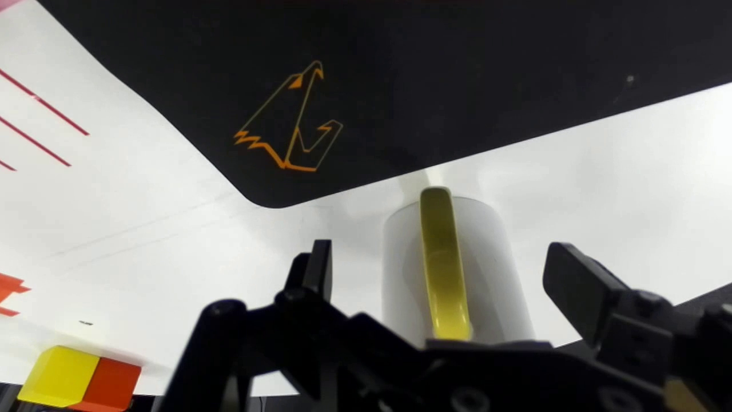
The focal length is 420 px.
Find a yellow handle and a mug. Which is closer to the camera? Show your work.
Yellow handle: at (443, 257), depth ≈ 17.3 cm
Mug: at (401, 262), depth ≈ 21.7 cm
Depths: 17.3 < 21.7
Closer: yellow handle
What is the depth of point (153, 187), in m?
0.24
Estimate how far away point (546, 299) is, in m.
0.33
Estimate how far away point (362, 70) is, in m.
0.17
